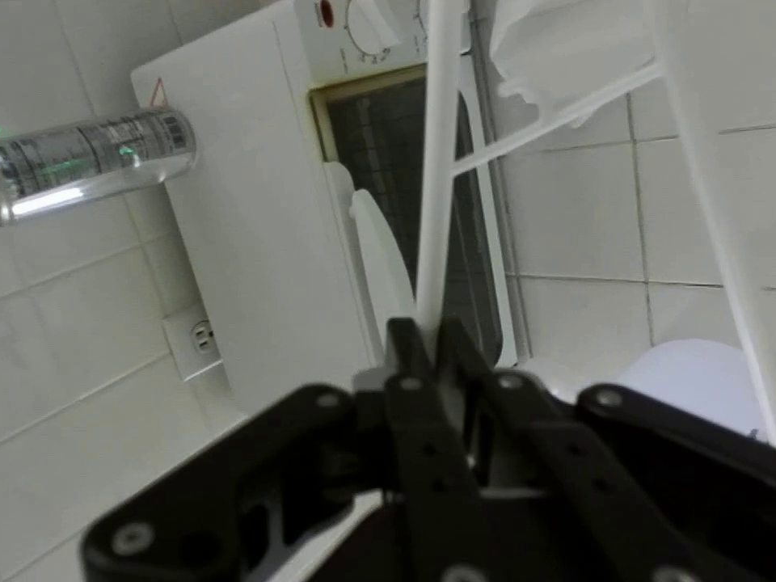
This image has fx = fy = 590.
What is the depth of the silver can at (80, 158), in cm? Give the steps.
Physical size ~ 5.4 cm
Edge pixels: (72, 124), (91, 200)
Apparent size = sqrt((91 - 72)**2 + (200 - 124)**2) = 78 px
Distance from the camera = focal length * physical size / apparent size = 590 * 5.4 / 78 = 40.8 cm
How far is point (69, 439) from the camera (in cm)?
54.3
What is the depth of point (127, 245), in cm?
56.5
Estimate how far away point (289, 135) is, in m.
0.399
